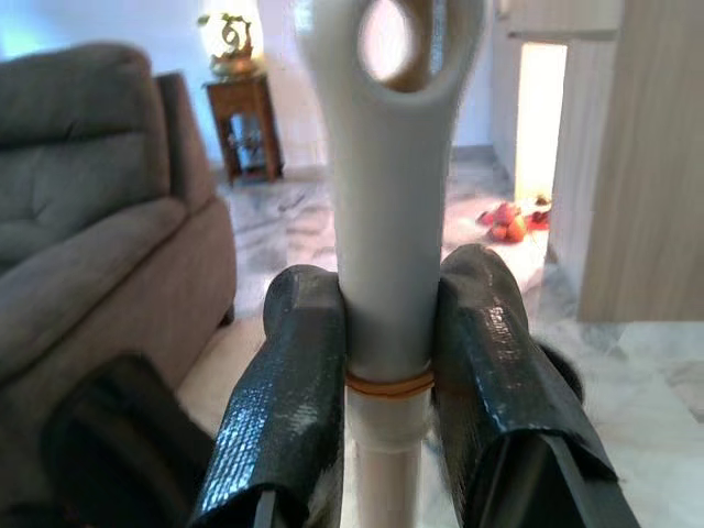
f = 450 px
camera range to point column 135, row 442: 851 mm
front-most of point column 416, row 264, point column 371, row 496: point column 416, row 264
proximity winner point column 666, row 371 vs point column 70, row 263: point column 70, row 263
